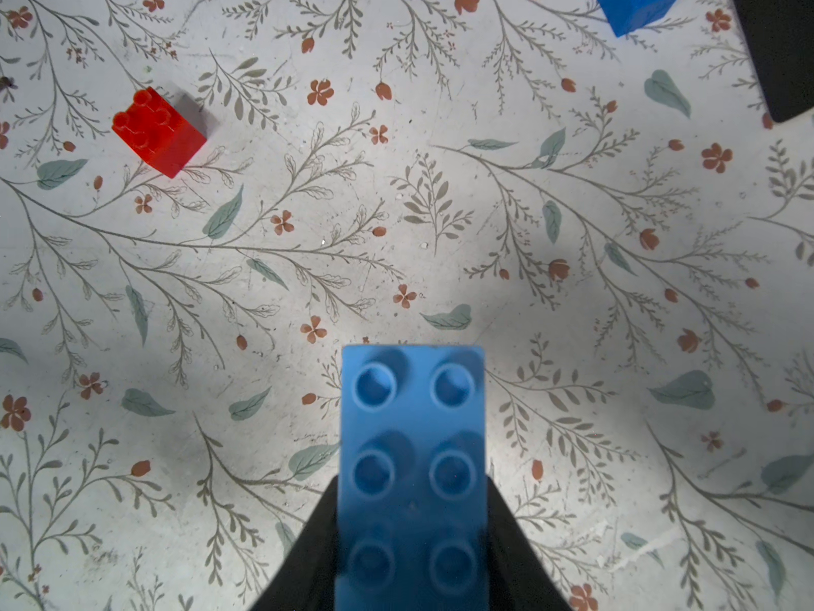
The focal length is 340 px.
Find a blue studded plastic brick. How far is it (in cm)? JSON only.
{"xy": [411, 459], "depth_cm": 6.6}
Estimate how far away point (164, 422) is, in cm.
19.4
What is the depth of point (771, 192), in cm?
19.2
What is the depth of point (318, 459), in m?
0.19
